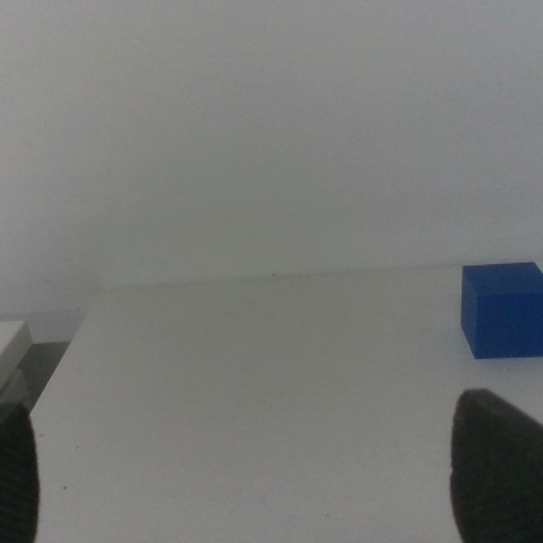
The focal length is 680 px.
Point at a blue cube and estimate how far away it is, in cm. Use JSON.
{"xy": [506, 308], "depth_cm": 46.6}
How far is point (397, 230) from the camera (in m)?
0.621
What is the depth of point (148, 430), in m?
0.454
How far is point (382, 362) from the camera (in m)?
0.494
